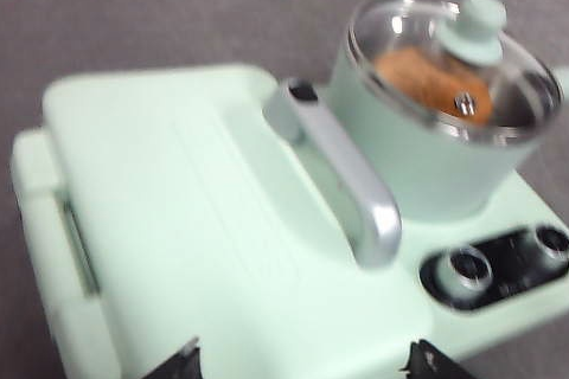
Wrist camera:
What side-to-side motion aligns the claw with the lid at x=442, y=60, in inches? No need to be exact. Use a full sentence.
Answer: The lateral move that lines the hand up with the lid at x=442, y=60 is 4 inches to the right.
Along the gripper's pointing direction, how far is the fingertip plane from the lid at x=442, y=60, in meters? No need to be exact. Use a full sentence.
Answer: Along where the gripper points, the separation between its tips and the lid at x=442, y=60 is 0.28 meters.
